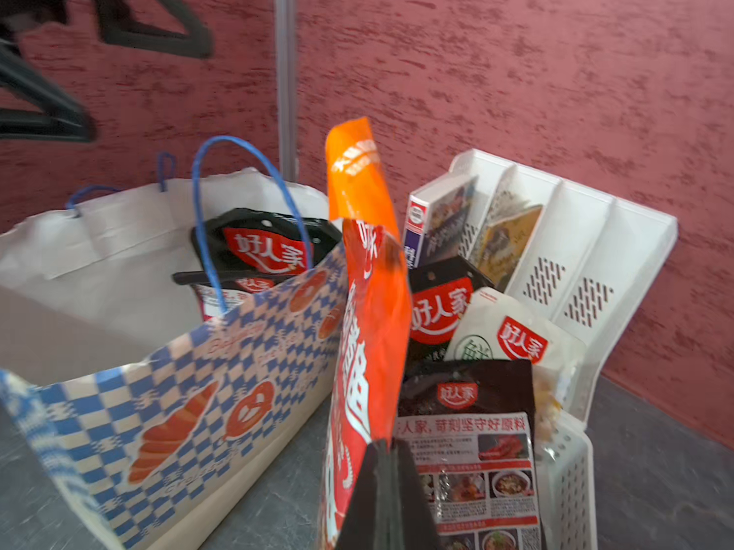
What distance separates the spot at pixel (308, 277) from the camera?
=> Around 10.9 in.
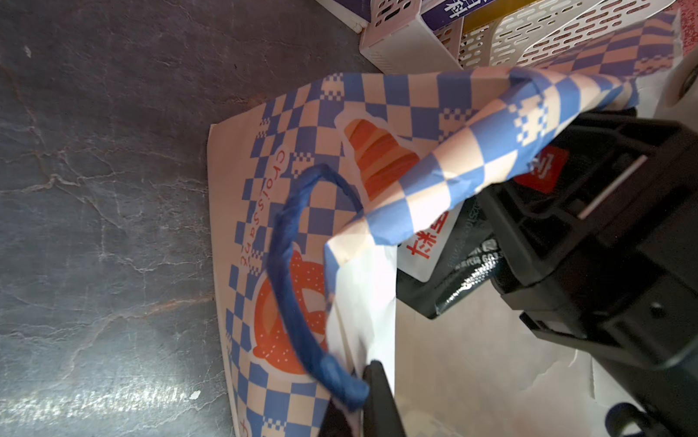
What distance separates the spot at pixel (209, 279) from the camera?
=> Around 10.0 in.
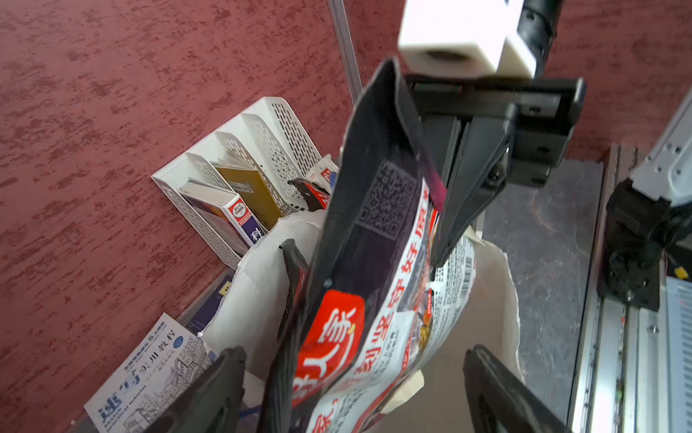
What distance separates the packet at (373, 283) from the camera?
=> Around 3.5 in.
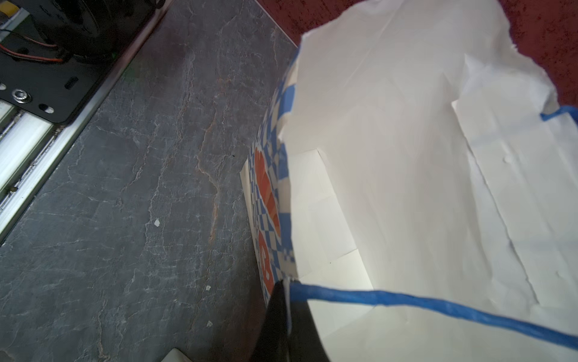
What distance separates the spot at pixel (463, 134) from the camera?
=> Around 5.3 in.
